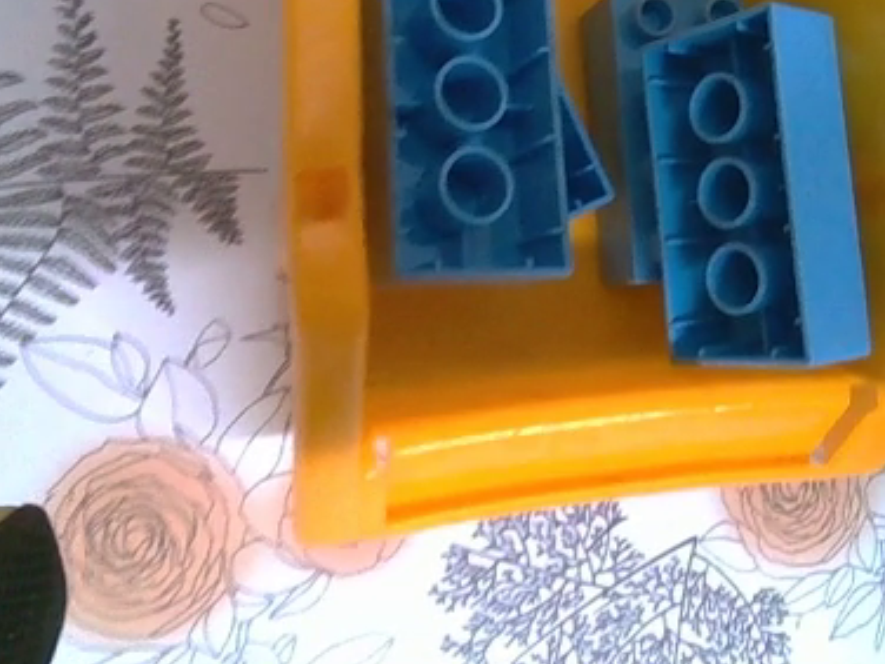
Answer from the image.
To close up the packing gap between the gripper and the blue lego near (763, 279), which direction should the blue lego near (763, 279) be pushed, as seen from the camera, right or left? left
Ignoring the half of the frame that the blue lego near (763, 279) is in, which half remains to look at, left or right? left
